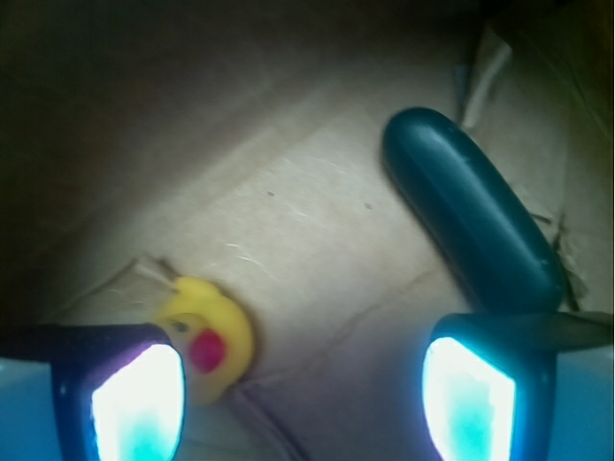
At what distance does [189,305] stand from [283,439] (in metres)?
0.053

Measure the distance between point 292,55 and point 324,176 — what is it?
0.042 m

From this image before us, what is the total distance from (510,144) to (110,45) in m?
0.130

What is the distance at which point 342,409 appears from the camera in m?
0.100

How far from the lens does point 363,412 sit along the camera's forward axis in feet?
0.325

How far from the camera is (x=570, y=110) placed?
0.103 m

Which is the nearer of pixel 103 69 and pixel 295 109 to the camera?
pixel 103 69

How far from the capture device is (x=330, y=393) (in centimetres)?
10.1

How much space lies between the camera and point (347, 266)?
0.107 m

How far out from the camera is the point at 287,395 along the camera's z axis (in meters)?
0.102

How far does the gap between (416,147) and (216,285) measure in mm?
78

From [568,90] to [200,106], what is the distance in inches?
5.11

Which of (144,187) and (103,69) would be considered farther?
(144,187)

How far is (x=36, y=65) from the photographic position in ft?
0.245

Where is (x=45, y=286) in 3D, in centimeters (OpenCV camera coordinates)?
(-8.8, 1.8, 10.7)

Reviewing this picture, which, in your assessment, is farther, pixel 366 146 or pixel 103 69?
pixel 366 146

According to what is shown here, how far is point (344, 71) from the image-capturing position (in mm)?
111

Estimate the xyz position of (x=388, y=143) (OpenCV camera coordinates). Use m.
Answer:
(0.030, -0.028, 0.096)

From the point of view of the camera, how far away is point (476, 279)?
91 millimetres

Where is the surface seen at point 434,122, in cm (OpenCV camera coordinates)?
(4.1, -3.3, 9.0)

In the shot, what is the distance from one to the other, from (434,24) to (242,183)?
9.1cm
